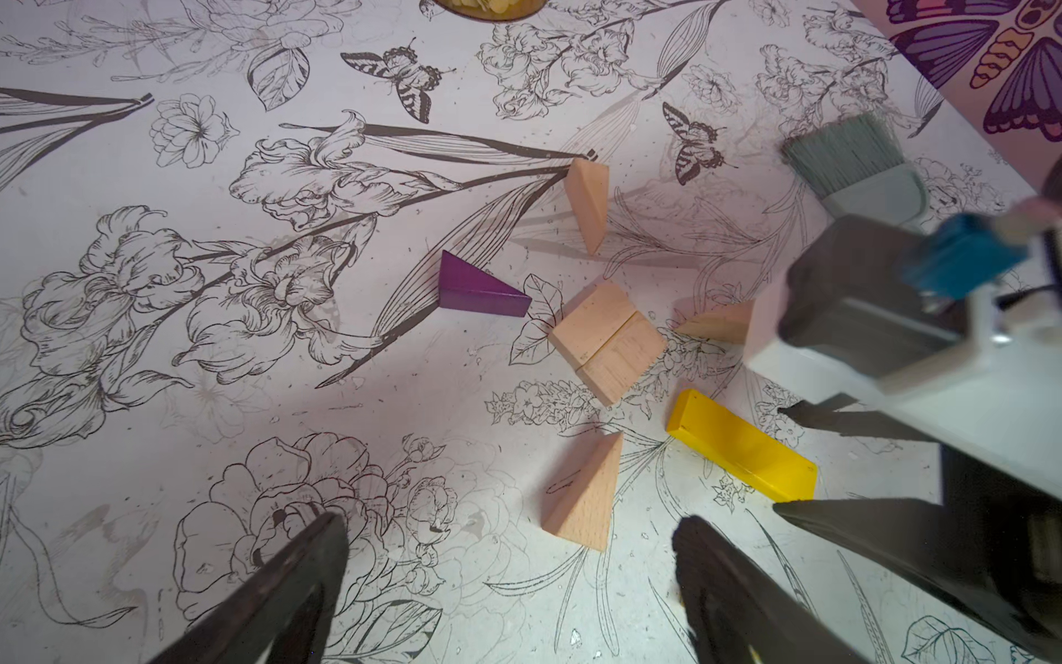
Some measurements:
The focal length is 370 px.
How long is it, the purple wedge at (x=477, y=288)? I need it in centimeters. Format: JSON
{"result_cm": 5.6}
Please report the distance between the lens and the purple wedge at (x=477, y=288). I need it in centimeters. Format: JSON
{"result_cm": 22.8}
